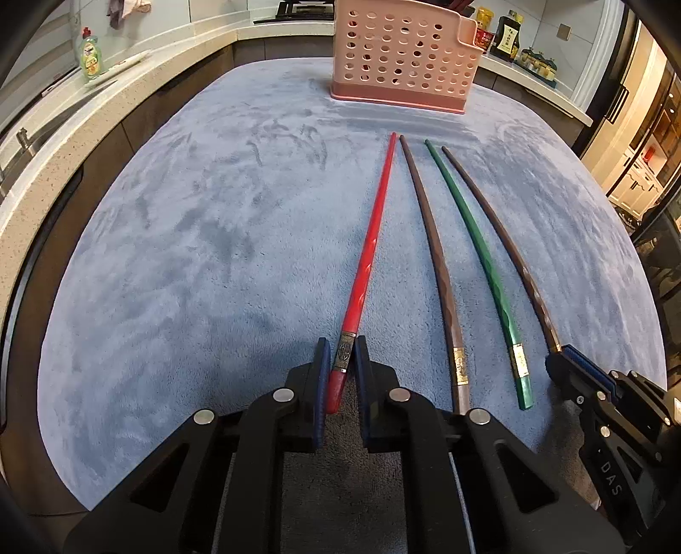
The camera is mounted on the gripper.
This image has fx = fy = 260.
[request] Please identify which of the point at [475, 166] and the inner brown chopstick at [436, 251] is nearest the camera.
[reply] the inner brown chopstick at [436, 251]
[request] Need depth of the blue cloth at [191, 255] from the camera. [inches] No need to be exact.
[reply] about 6 inches
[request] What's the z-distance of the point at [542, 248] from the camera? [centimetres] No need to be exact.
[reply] about 17 centimetres
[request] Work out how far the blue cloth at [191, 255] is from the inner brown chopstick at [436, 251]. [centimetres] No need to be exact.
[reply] about 15 centimetres
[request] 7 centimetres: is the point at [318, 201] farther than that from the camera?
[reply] yes
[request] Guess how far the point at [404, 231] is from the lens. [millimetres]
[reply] about 163 millimetres
